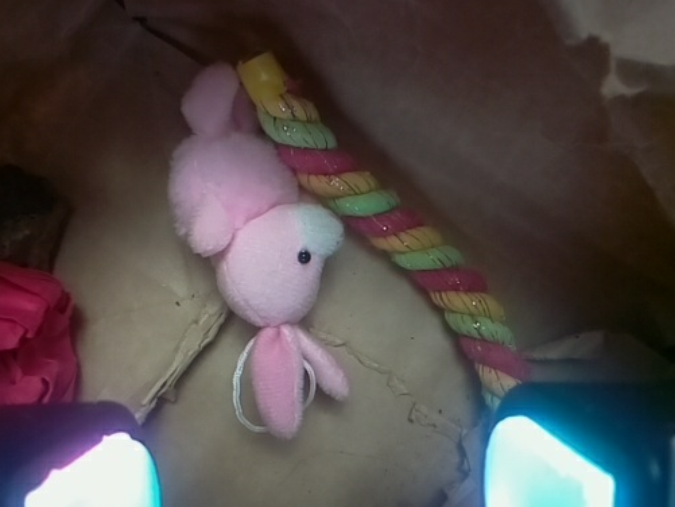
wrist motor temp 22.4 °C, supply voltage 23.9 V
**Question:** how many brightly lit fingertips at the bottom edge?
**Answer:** two

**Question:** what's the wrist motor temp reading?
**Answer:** The wrist motor temp reads 22.4 °C.

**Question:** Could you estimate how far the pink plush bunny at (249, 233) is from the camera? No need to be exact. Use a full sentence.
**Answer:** The pink plush bunny at (249, 233) lies at roughly 13 cm from the camera.

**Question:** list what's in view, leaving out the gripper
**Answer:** pink plush bunny, multicolored twisted stick, crinkled pinkish-red item, dark brown item, creased brown paper-like surface

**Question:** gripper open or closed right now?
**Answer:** The gripper is open, with its jaws spread wide apart.

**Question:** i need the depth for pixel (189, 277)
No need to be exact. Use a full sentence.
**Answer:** The camera's distance to pixel (189, 277) comes out to 17 cm.

